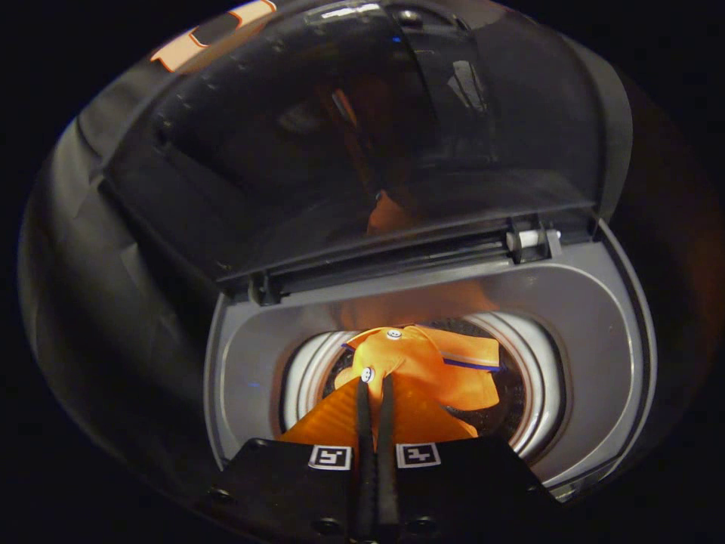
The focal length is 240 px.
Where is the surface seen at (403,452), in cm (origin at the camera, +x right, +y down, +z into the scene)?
(1.3, 7.1, 5.9)

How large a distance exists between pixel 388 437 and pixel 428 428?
18 millimetres

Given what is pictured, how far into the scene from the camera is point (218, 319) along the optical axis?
9.74 inches

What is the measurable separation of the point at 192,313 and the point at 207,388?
49.3 centimetres

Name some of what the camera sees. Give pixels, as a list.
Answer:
- orange garment (425, 371)
- dark see-through lid (368, 136)
- grey washing machine (587, 318)

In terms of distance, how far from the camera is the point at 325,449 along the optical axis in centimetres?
6.1

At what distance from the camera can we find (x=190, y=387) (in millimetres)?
474

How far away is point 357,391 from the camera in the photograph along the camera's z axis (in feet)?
0.384

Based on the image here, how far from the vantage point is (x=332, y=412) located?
0.310 feet

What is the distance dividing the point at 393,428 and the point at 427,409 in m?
0.023

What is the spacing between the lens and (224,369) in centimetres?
19.3

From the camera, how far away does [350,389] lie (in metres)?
0.119

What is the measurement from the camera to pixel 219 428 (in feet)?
0.559

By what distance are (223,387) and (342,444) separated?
17.8cm

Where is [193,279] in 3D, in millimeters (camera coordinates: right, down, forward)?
(-495, 24, 584)
